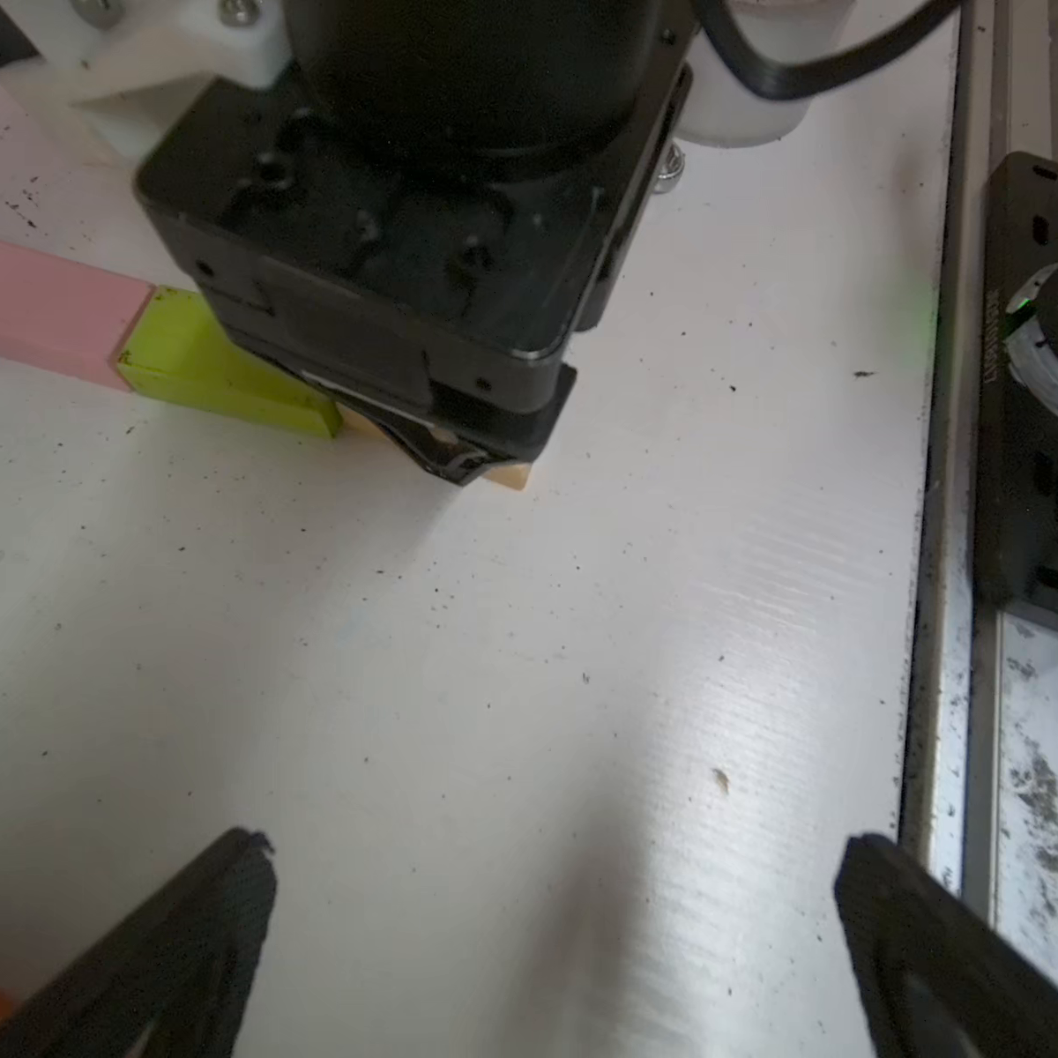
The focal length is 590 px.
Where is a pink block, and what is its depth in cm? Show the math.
Pixel: (29, 306)
Opposite edges: (15, 359), (45, 253)
Apparent span = √((45 − 15)² + (359 − 253)²) = 110 px
Real span ≈ 3.1 cm
Depth = focal length × real span / apparent span = 590 × 3.1 / 110 = 16.6 cm
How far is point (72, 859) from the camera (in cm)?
13.7
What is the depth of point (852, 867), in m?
0.092
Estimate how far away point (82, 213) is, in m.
0.201
